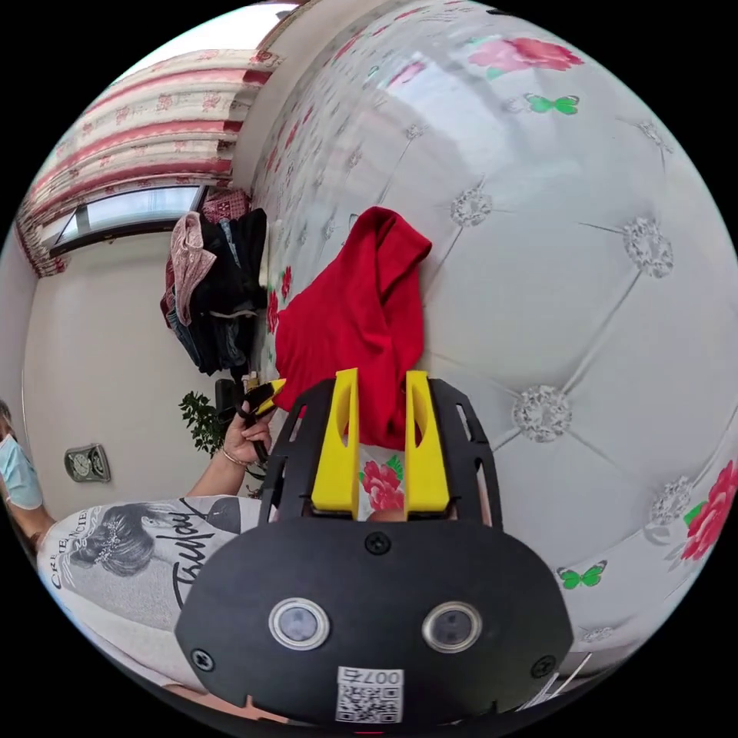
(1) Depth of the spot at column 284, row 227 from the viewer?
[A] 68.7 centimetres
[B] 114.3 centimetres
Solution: [A] 68.7 centimetres
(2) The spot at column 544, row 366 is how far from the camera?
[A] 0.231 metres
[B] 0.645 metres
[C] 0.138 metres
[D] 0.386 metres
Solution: [C] 0.138 metres
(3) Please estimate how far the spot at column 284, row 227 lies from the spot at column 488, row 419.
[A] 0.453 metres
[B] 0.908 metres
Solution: [B] 0.908 metres
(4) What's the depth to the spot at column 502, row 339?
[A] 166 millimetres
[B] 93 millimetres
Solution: [A] 166 millimetres
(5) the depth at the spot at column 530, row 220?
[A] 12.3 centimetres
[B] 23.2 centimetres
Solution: [A] 12.3 centimetres
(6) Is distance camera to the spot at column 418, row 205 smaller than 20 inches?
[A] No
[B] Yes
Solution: [B] Yes
